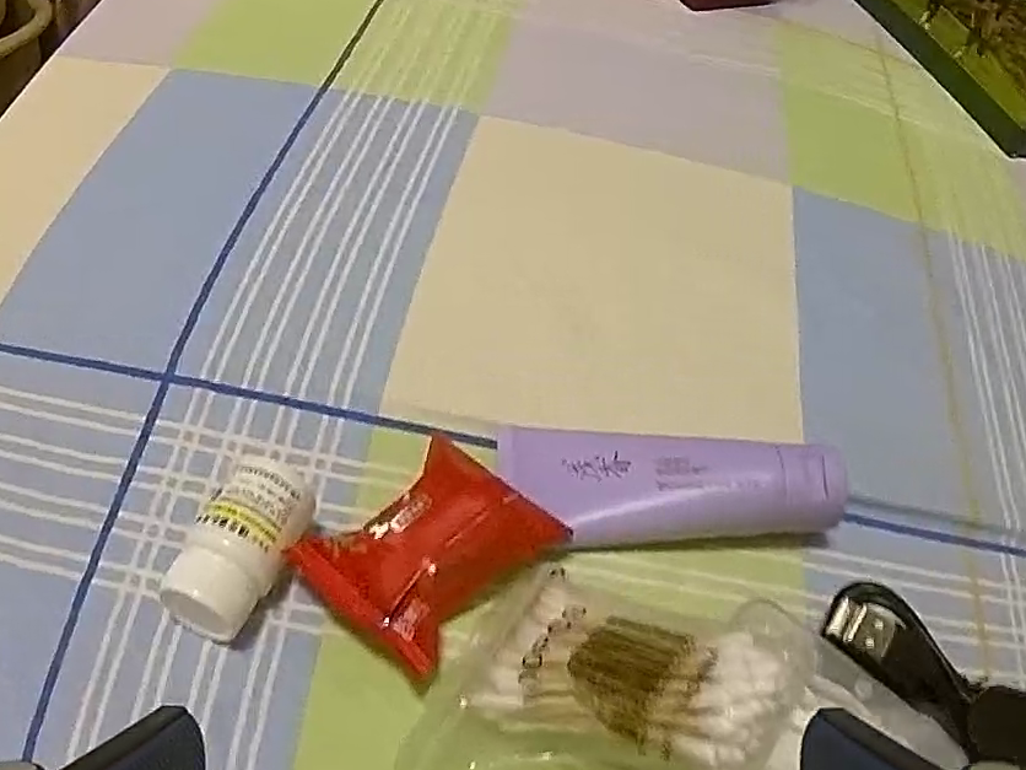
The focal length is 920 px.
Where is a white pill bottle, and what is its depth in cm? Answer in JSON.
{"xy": [239, 543], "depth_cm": 23.6}
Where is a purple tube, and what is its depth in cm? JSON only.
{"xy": [675, 486], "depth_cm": 27.8}
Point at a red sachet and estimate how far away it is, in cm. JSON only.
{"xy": [430, 554], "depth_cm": 24.2}
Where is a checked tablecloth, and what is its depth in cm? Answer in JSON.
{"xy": [625, 252], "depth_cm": 34.8}
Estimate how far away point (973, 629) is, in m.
0.287
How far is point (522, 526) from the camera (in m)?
0.258
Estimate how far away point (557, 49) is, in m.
0.419
